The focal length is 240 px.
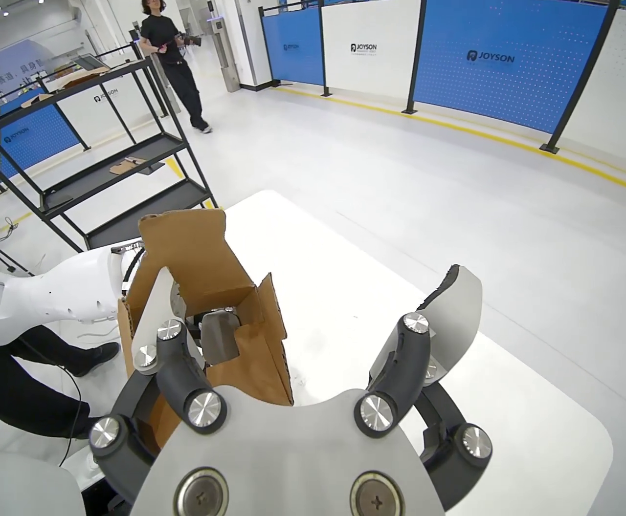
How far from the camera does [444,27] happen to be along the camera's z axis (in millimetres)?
1964

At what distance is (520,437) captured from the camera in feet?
1.025

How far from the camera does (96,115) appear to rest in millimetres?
2944

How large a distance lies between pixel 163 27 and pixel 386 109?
248.4 centimetres

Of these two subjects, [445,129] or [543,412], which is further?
[445,129]

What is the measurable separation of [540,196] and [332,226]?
1469mm

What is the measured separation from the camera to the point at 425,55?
7.303 ft

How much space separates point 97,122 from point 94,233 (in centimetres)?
285.5

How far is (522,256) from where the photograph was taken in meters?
1.222

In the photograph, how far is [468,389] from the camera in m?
0.368

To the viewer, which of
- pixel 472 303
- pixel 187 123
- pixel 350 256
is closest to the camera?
pixel 472 303

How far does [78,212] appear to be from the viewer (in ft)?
6.769

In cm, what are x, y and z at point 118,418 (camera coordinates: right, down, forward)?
(-5.6, 5.1, 6.8)

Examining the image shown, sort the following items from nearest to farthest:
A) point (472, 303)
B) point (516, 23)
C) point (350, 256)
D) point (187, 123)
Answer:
point (472, 303) → point (350, 256) → point (516, 23) → point (187, 123)

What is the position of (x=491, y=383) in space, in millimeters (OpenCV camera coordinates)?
(319, 220, 367)

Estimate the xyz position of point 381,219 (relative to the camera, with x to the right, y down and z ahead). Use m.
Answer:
(0.526, -0.211, 1.560)

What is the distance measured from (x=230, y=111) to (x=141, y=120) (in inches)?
51.62

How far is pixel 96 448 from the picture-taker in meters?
0.061

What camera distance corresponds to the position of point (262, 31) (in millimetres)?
3396

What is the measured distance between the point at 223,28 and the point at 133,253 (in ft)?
14.871

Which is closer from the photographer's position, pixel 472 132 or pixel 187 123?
pixel 472 132

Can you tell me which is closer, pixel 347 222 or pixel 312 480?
pixel 312 480

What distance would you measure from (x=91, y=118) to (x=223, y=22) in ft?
7.586
